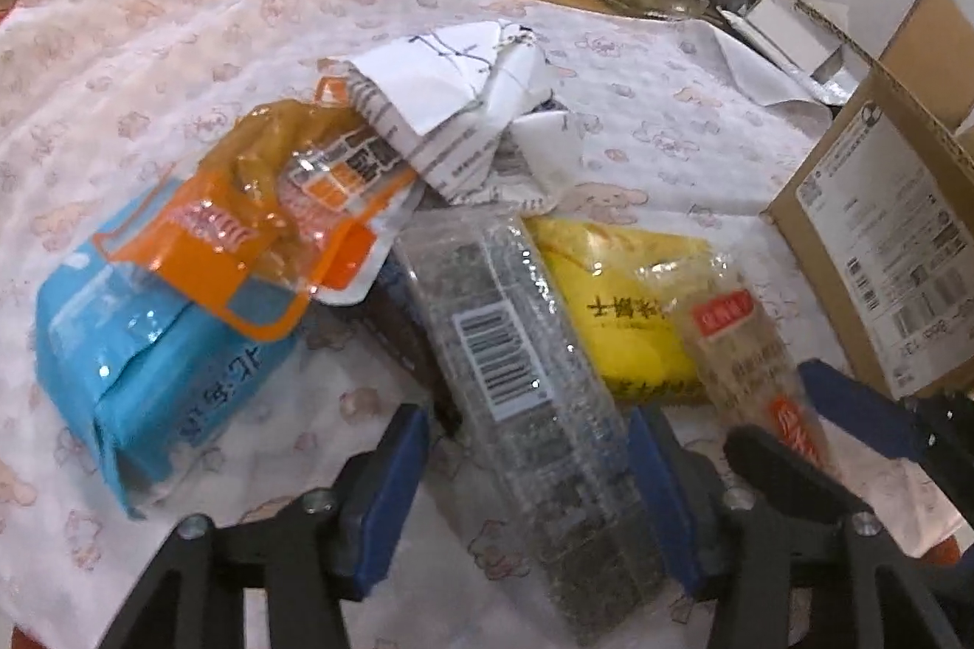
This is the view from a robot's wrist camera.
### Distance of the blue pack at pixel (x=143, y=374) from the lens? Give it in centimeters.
7.5 cm

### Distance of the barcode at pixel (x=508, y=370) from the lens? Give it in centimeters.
12.0 cm

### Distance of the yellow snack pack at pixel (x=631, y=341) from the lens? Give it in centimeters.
14.3 cm

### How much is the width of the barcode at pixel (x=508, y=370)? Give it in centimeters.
1.8 cm

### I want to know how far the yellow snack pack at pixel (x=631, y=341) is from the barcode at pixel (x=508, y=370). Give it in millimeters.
45 mm

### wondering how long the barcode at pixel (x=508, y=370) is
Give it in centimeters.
3.1 cm

